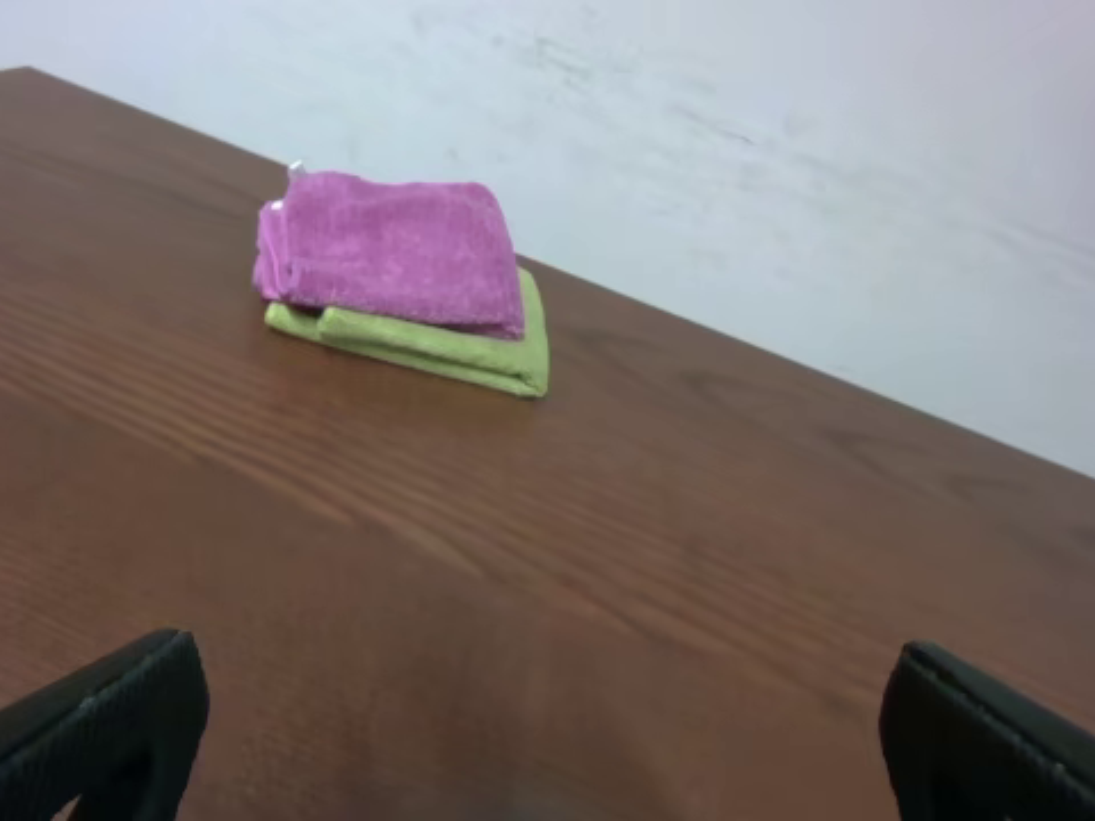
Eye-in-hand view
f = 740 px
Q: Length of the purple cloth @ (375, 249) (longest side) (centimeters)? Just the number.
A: 15.5
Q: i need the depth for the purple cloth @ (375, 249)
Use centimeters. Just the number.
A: 44.6
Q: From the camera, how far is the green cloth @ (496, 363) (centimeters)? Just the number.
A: 43.8
